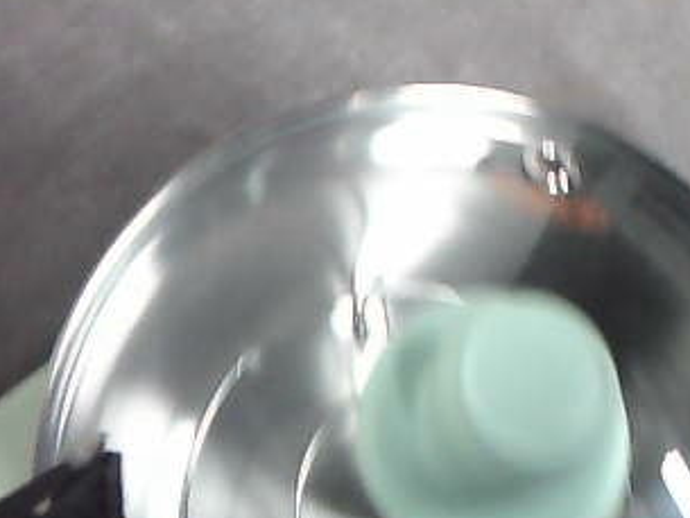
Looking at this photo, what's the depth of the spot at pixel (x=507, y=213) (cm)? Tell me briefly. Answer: The z-distance from the camera to the spot at pixel (x=507, y=213) is 23 cm.
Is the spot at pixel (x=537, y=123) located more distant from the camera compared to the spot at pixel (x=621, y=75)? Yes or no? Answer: no
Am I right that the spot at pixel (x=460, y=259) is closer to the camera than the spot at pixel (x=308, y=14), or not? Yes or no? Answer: yes
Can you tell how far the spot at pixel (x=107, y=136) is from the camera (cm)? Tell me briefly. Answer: In camera coordinates, the spot at pixel (x=107, y=136) has a depth of 38 cm.
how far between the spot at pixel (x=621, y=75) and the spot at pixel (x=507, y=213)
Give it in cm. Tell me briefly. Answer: distance from the spot at pixel (x=621, y=75) to the spot at pixel (x=507, y=213) is roughly 21 cm
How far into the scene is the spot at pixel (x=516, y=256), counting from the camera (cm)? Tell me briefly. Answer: Seen from the camera, the spot at pixel (x=516, y=256) lies at a depth of 24 cm.
